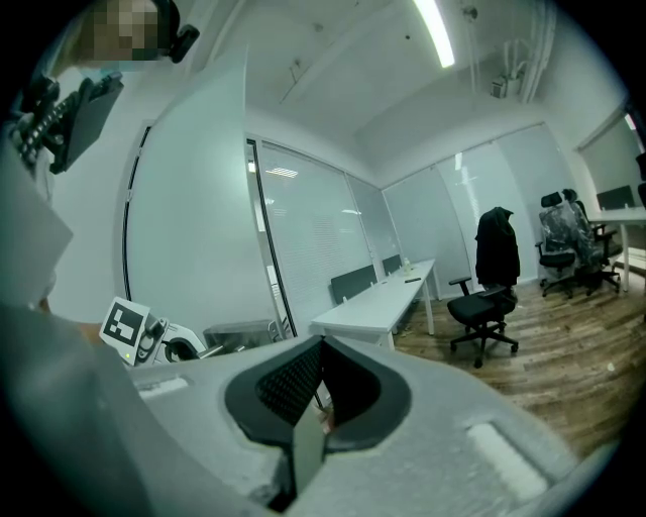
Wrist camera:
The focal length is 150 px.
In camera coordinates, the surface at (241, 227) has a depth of 88.1 cm.
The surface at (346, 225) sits 167.3 cm from the camera.
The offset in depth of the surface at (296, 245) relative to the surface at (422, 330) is -44.5 cm.
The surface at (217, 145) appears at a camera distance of 81.6 cm.
